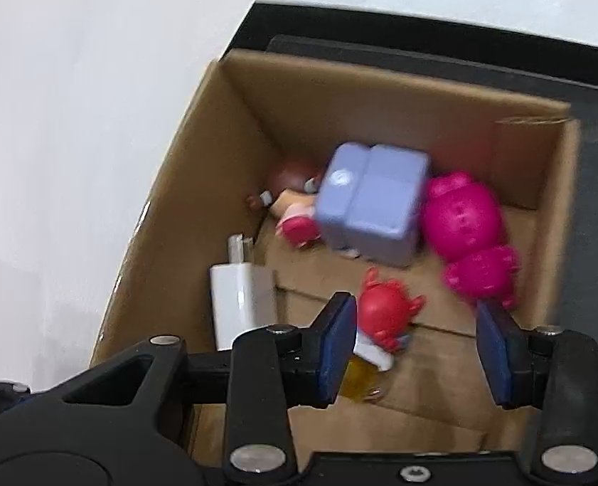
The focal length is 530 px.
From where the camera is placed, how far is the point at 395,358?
263 millimetres

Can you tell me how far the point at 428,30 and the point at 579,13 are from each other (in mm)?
109

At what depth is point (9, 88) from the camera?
0.43 metres

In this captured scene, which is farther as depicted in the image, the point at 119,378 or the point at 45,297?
the point at 45,297

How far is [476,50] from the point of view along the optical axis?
288 mm

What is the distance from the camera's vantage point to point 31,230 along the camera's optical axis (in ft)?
1.23

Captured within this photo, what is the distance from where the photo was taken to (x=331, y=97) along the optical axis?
0.23 metres

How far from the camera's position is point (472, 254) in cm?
23.3

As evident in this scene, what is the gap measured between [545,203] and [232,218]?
154 mm

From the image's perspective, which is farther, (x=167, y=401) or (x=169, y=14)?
(x=169, y=14)

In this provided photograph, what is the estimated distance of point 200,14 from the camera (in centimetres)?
38.1

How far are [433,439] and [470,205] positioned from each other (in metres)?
0.11

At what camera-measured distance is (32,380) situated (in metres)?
0.34

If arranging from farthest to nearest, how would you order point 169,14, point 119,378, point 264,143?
point 169,14 → point 264,143 → point 119,378

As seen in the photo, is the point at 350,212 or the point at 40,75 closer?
the point at 350,212

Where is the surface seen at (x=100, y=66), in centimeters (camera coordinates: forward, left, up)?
(39.8, 16.8, 13.6)

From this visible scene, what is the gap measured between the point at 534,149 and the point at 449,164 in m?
0.05

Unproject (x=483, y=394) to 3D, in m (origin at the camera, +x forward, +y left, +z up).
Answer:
(0.244, -0.088, -0.077)

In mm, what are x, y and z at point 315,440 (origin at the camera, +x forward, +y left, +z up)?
(258, -5, -100)

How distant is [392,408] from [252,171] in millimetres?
141

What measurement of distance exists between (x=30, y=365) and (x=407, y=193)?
29.2 centimetres

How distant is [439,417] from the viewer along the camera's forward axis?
24.7 centimetres

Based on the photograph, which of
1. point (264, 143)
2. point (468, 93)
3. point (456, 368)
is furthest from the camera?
point (264, 143)
